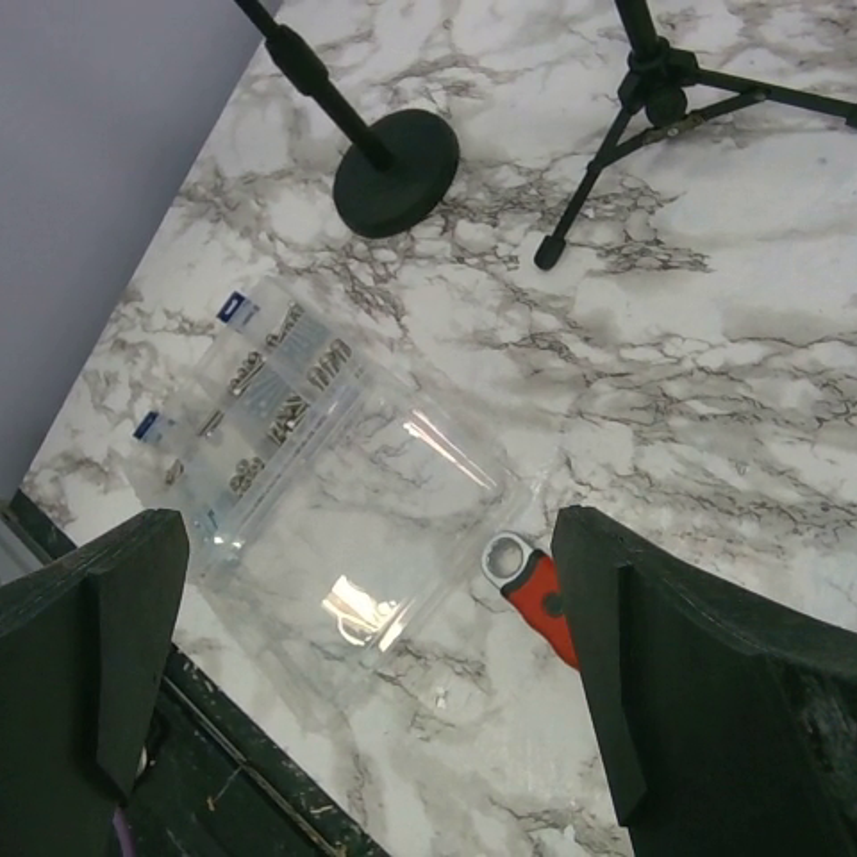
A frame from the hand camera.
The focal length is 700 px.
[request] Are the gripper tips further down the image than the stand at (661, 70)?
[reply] yes
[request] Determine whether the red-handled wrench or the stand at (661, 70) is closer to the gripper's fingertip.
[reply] the red-handled wrench
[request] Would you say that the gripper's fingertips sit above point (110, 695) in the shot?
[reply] yes
